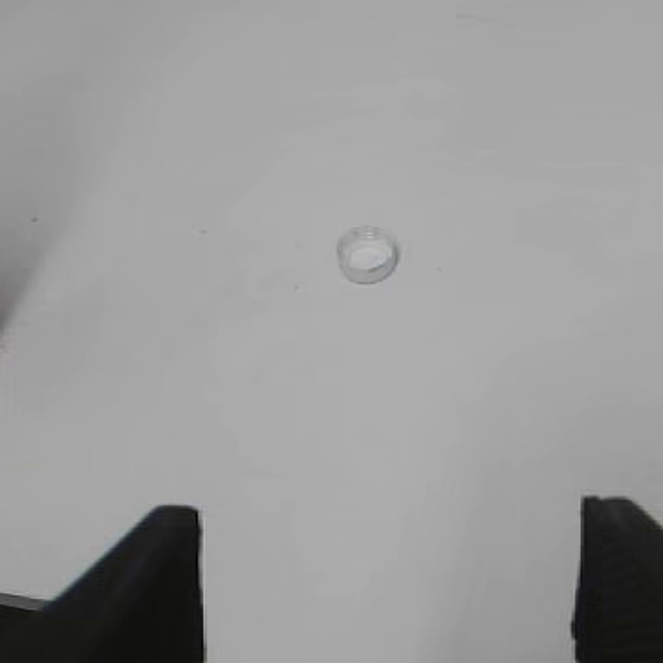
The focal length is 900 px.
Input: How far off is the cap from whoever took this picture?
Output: approximately 470 millimetres
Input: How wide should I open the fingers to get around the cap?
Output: approximately 32 millimetres
